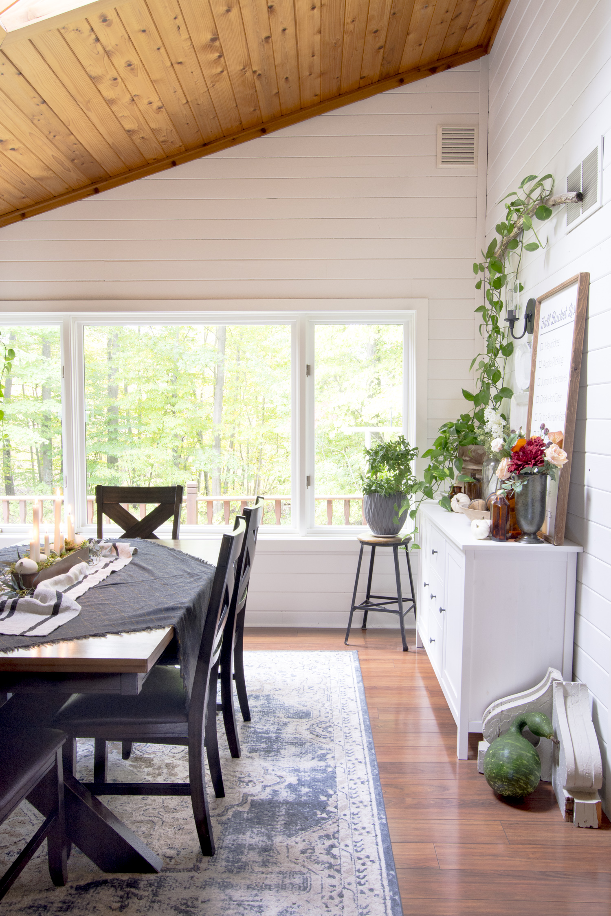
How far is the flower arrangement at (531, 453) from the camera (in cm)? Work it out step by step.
Endpoints: (497, 476), (563, 450)
Actual size ≈ 27.3 cm
Size in the image = sqrt((563 - 497)^2 + (476 - 450)^2) = 71 px
Focal length ≈ 610 px
Depth = focal length * actual size / size in the image = 610 * 27.3 / 71 = 234.5 cm
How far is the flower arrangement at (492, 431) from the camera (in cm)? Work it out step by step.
Endpoints: (490, 405), (490, 456)
Actual size ≈ 24.1 cm
Size in the image = 456 - 405 = 51 px
Depth = focal length * actual size / size in the image = 610 * 24.1 / 51 = 288.3 cm
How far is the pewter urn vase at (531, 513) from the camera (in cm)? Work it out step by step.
Endpoints: (533, 474), (527, 543)
Actual size ≈ 26.5 cm
Size in the image = sqrt((533 - 527)^2 + (543 - 474)^2) = 69 px
Depth = focal length * actual size / size in the image = 610 * 26.5 / 69 = 234.3 cm
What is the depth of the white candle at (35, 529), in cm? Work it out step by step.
Endpoints: (37, 504), (35, 561)
Actual size ≈ 18.0 cm
Size in the image = sqrt((37 - 35)^2 + (561 - 504)^2) = 57 px
Depth = focal length * actual size / size in the image = 610 * 18.0 / 57 = 192.6 cm
